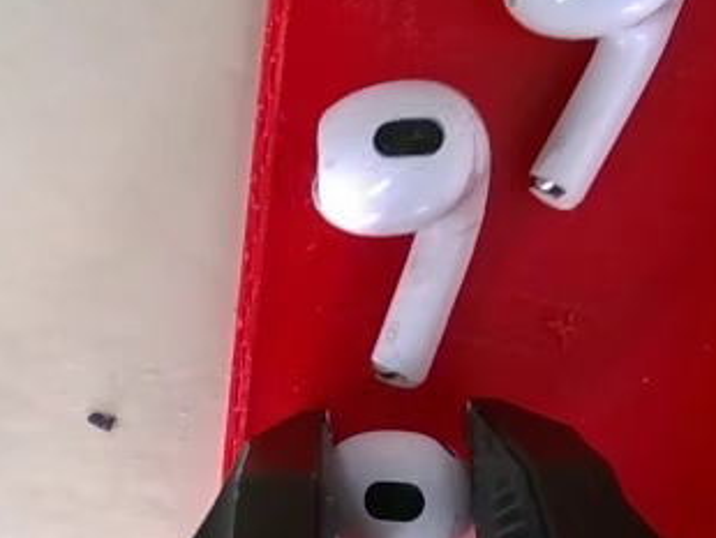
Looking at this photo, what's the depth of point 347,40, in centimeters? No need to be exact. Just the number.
10

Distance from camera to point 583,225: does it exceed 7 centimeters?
yep

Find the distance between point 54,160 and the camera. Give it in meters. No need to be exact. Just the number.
0.10

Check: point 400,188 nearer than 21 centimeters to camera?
yep

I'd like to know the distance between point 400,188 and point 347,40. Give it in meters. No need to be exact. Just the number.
0.02

